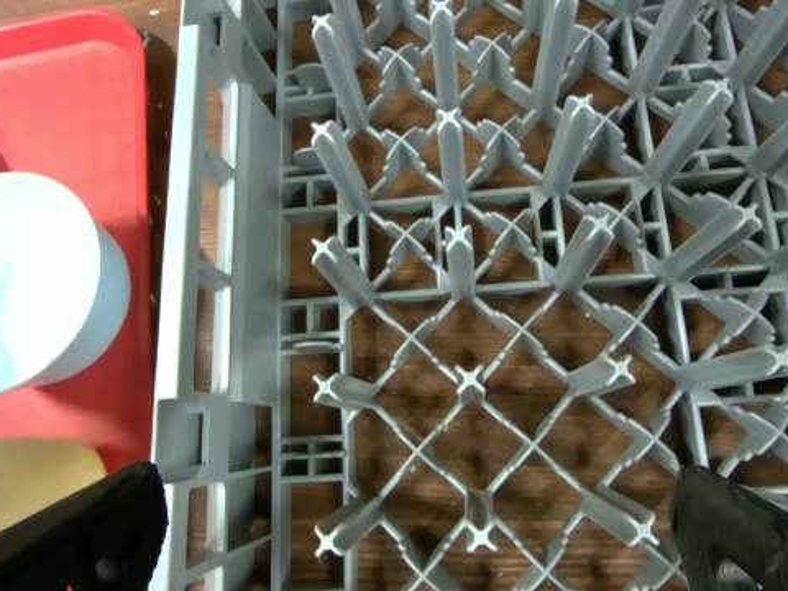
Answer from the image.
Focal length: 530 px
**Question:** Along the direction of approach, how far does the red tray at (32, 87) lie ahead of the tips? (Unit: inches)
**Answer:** 12.0

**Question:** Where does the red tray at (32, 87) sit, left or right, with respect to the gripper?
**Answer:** left

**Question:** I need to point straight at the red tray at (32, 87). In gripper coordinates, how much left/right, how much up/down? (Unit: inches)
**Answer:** left 10.3, up 2.0

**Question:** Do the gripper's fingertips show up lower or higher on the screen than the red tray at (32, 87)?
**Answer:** lower

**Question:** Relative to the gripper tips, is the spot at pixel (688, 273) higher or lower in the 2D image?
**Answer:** higher

